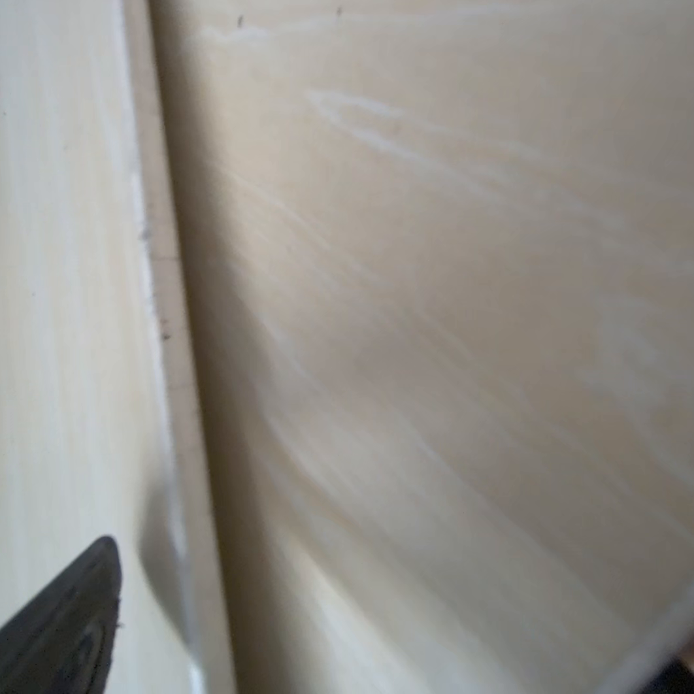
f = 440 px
Do I correct left or right to get aligned with the board at (76,447)?
A. right
B. left
-> B
How far away along the pointing direction is the board at (76,447) from the gripper fingertips?
A. 0.017 metres
B. 0.032 metres
-> B
